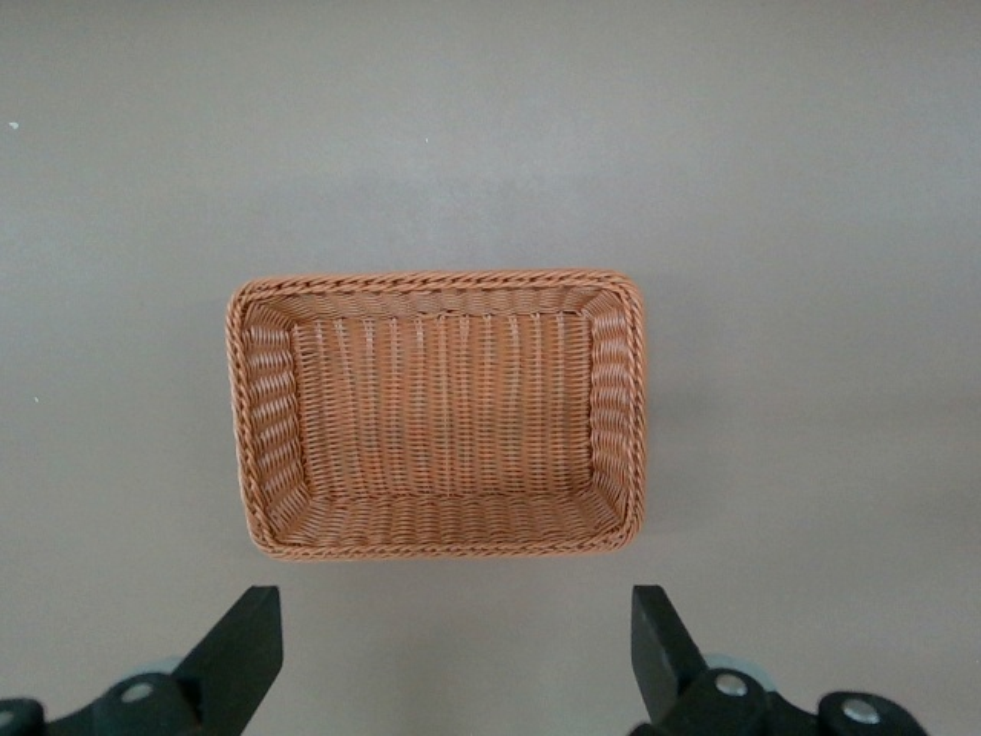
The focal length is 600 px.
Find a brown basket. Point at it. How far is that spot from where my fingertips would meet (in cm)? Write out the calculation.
Where the fingertips would meet: pixel (458, 599), depth ~ 16.4 cm
Brown basket: pixel (426, 414), depth ~ 55.0 cm
Ahead = object depth - fingertip depth = 55.0 - 16.4 = 38.6 cm
Right of the fingertips ~ -5.3 cm
Down from the fingertips ~ -2.5 cm
Distance = sqrt(ahead**2 + right**2 + down**2) = sqrt(38.6**2 + (-5.3)**2 + (-2.5)**2) = 39.0 cm
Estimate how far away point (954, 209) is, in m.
0.529
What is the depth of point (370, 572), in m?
0.569
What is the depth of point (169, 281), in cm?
52.9
